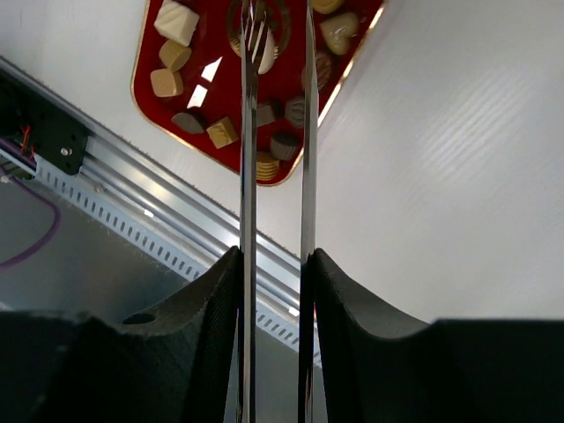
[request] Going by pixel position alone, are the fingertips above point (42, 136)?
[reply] no
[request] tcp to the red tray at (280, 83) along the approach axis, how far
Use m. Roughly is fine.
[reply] 0.18 meters
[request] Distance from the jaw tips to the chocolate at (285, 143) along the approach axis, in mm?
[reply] 152 millimeters
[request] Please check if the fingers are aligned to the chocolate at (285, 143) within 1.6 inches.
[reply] no
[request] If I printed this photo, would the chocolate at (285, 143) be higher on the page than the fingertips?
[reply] yes
